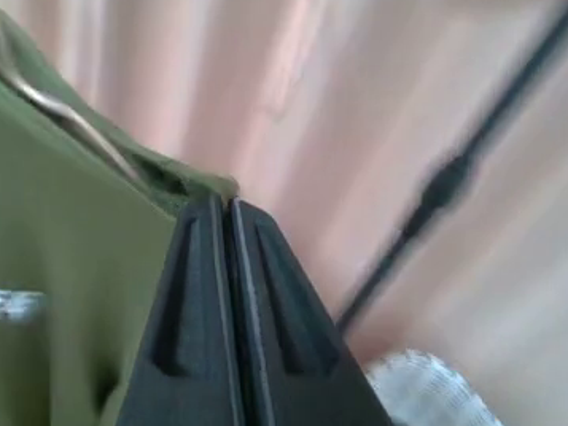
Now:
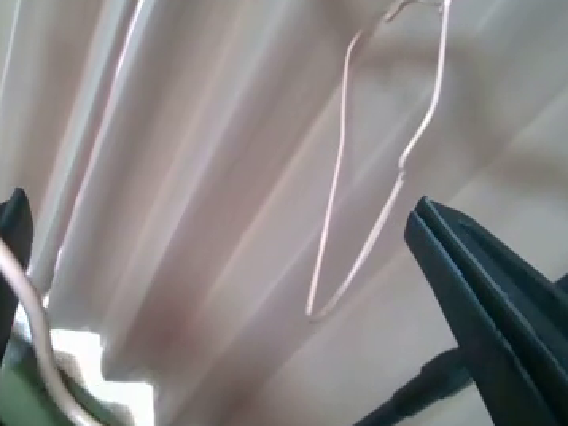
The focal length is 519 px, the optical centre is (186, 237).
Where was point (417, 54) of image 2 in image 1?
out of view
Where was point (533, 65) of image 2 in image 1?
out of view
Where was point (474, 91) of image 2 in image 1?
out of view
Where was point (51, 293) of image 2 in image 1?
hidden
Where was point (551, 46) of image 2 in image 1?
out of view
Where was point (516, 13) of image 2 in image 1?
out of view
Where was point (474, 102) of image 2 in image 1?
out of view
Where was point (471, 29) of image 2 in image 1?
out of view
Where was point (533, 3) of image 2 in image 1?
out of view
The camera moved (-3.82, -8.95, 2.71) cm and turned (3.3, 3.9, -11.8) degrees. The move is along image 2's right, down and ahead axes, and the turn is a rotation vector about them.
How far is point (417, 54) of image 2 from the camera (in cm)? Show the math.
In image 1: out of view, so can't triangulate
Estimated depth ≈ 51.6 cm
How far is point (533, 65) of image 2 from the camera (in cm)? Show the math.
In image 1: out of view, so can't triangulate
Estimated depth ≈ 46.6 cm
